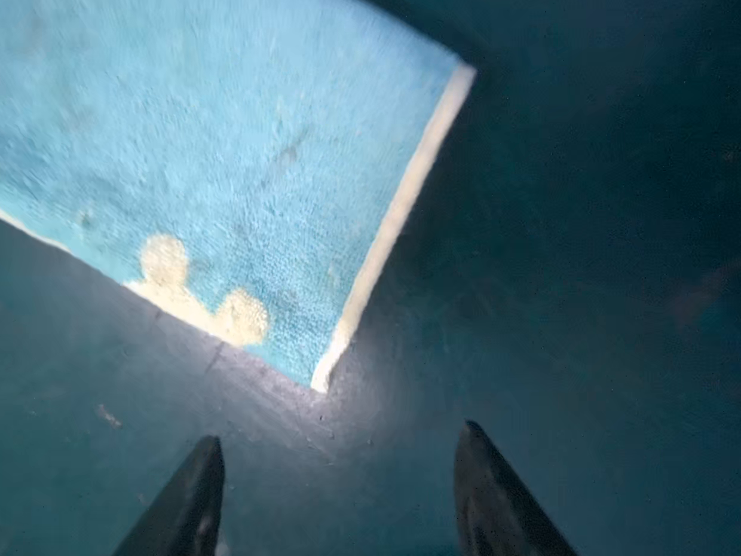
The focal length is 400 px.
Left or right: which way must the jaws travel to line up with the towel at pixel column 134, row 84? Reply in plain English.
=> With respect to the fingers, the towel at pixel column 134, row 84 is located on the left.
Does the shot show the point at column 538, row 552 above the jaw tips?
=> No.
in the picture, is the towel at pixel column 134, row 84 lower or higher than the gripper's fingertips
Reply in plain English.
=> In the picture, the towel at pixel column 134, row 84 appears higher than the gripper's fingertips.
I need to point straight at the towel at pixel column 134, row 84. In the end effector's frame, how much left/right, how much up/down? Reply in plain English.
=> To line the gripper up with the towel at pixel column 134, row 84 in its own frame, it should move 7.0 cm left and 6.5 cm up.
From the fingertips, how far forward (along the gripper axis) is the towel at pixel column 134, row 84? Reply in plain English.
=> Moving straight along its axis, the tool tip reaches the level of the towel at pixel column 134, row 84 after 10.0 cm.
